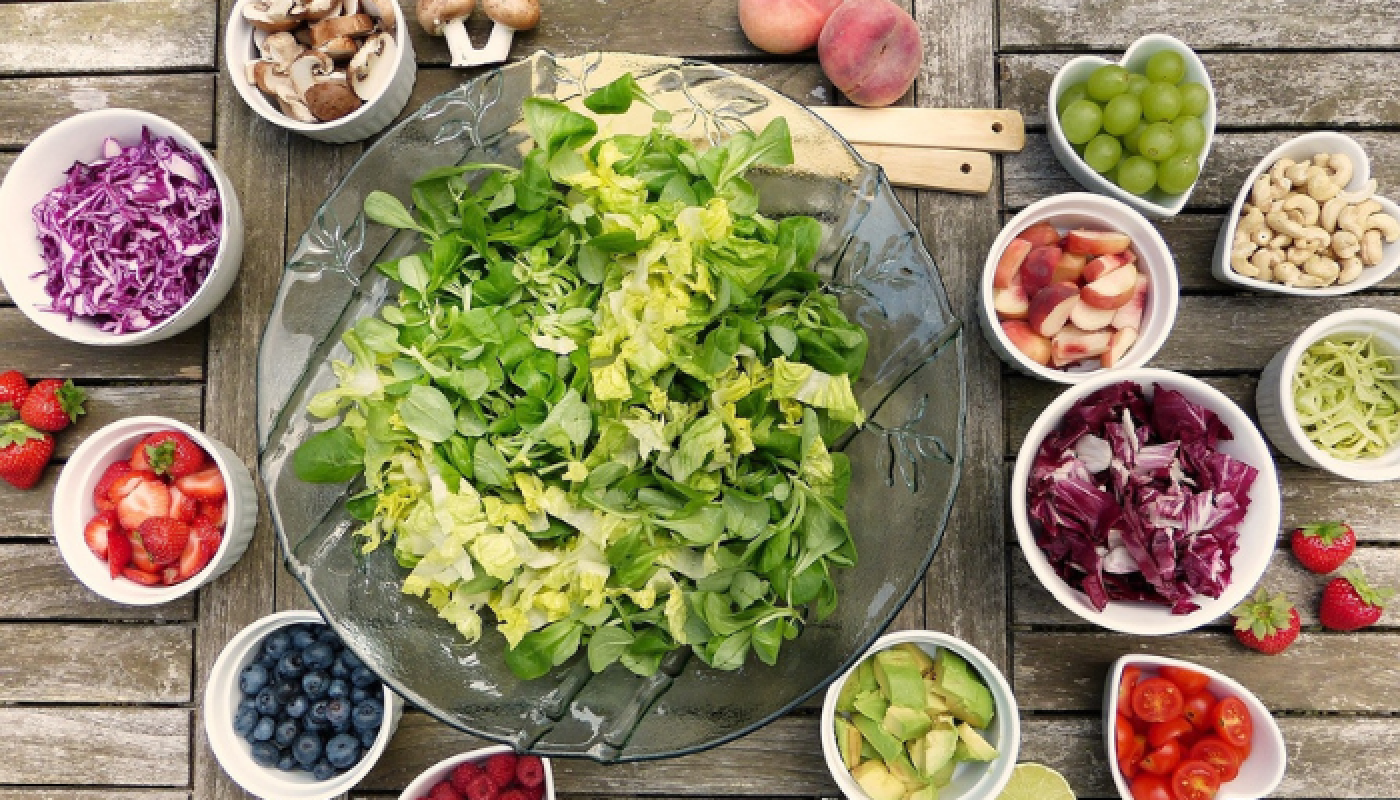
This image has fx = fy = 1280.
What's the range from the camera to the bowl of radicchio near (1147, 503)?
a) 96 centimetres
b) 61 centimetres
b) 61 centimetres
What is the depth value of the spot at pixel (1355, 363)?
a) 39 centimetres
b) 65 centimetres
b) 65 centimetres
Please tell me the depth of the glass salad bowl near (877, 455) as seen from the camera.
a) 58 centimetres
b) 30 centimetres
a) 58 centimetres
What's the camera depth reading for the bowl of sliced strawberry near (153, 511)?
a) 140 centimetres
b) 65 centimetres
b) 65 centimetres
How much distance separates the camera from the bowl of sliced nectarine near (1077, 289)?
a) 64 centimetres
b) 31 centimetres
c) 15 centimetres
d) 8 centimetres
a) 64 centimetres
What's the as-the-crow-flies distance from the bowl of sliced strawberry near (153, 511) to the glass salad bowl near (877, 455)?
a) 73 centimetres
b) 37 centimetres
b) 37 centimetres
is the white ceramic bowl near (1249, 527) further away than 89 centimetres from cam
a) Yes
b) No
b) No
